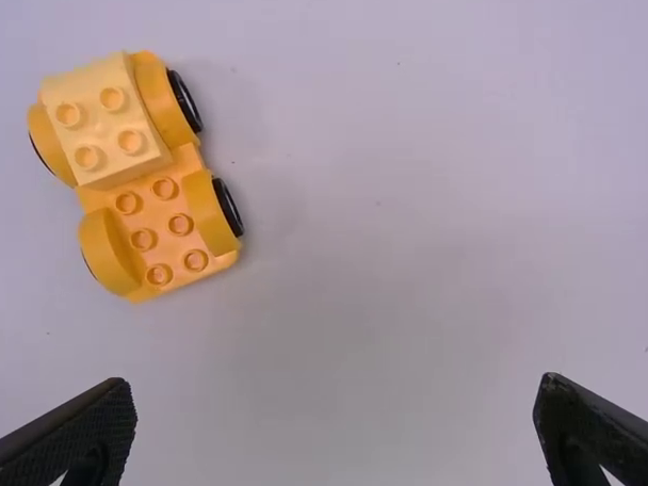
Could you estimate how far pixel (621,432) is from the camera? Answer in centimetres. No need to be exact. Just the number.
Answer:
7
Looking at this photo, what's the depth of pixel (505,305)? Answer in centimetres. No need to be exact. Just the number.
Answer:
20
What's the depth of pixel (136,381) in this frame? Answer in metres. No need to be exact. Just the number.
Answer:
0.19
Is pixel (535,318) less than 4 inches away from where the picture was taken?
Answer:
no
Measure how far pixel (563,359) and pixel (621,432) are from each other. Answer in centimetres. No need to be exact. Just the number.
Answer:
16
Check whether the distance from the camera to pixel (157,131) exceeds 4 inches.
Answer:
yes
